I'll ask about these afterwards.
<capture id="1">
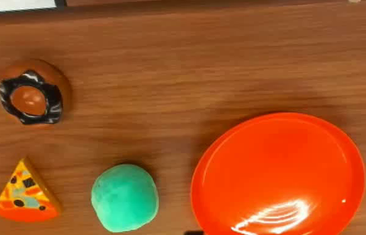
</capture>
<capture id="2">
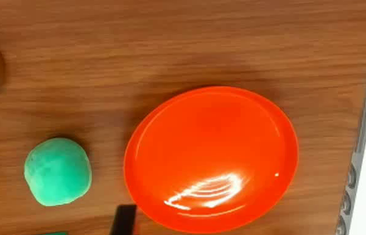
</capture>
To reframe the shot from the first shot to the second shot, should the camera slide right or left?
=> Right.
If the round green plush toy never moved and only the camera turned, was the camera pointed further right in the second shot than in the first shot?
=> Yes.
